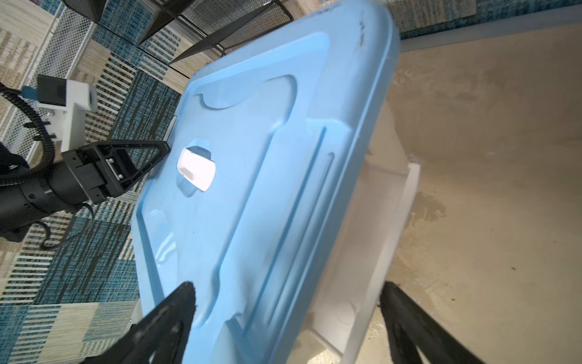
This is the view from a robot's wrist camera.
Operator: Tell me the end-effector-frame translation to the blue lid.
Options: left 0.4 cm / up 6.6 cm / forward 7.0 cm | left 0.4 cm / down 6.6 cm / forward 7.0 cm
Robot: left 0.4 cm / up 6.6 cm / forward 7.0 cm
